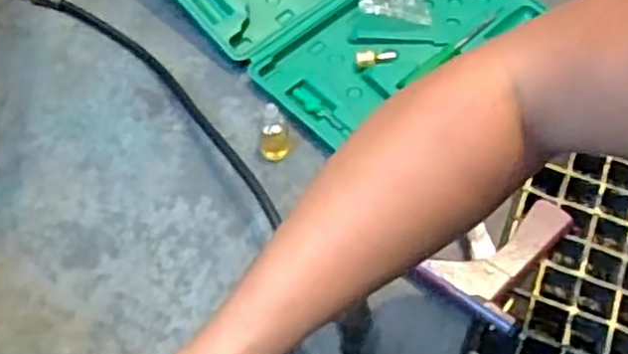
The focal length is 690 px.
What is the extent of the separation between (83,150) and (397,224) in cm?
48.4

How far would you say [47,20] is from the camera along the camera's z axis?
33.66 inches

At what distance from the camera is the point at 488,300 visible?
0.638 meters

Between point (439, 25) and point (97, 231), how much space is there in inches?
17.74

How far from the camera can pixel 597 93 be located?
1.017ft

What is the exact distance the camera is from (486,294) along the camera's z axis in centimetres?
63.8

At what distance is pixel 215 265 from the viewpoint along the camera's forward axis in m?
0.688

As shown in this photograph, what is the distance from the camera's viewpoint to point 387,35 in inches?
32.23

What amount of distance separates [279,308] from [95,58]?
54.0 cm

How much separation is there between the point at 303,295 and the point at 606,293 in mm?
430

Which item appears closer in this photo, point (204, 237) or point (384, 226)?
point (384, 226)

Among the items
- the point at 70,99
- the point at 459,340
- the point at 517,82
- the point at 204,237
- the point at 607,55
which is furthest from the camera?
the point at 70,99

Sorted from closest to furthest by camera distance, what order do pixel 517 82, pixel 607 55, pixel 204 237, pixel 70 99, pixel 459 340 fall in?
pixel 607 55
pixel 517 82
pixel 459 340
pixel 204 237
pixel 70 99

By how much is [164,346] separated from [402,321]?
0.712 ft

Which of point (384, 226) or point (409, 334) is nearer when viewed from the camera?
point (384, 226)

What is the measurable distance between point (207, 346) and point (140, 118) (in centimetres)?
44.3

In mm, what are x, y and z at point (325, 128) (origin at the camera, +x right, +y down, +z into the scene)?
(14, -52, 747)

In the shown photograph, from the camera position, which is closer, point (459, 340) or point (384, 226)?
point (384, 226)

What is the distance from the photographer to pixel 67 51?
828 mm

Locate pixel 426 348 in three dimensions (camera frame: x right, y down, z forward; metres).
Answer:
(0.104, 0.156, 0.633)

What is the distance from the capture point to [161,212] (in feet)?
2.361

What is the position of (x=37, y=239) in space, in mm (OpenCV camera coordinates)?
(-265, 59, 708)

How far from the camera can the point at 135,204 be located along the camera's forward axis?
2.370ft
